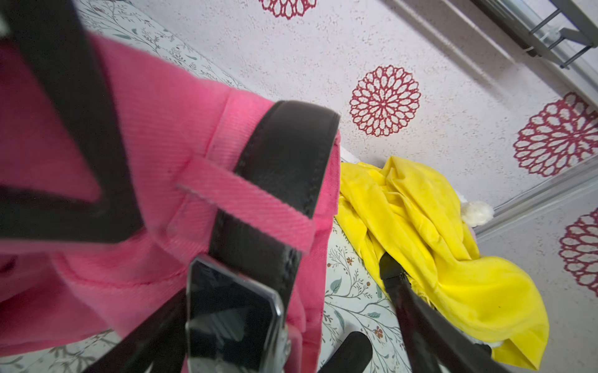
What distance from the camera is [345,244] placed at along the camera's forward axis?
0.412 m

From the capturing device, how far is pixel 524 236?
537 mm

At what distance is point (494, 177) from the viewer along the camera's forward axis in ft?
1.885

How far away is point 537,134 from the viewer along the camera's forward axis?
0.498 meters

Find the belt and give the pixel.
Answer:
(284, 145)

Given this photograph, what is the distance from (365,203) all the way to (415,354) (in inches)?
14.11

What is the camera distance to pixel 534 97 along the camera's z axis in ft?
1.517

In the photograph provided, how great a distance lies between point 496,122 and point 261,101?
662 mm

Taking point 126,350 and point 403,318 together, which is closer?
point 126,350

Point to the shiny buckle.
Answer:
(230, 316)

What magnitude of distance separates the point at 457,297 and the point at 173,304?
0.435 metres

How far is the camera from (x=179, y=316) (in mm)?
82

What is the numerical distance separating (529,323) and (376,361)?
0.254 meters

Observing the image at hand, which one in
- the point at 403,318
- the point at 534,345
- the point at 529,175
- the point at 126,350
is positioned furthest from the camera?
the point at 529,175

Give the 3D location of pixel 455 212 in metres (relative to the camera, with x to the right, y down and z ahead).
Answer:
(0.312, 0.054, 0.409)

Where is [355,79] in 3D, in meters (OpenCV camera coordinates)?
(0.151, -0.247, 0.538)

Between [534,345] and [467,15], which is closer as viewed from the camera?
[534,345]

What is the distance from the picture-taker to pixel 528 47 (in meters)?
0.392

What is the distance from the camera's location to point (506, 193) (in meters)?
0.587
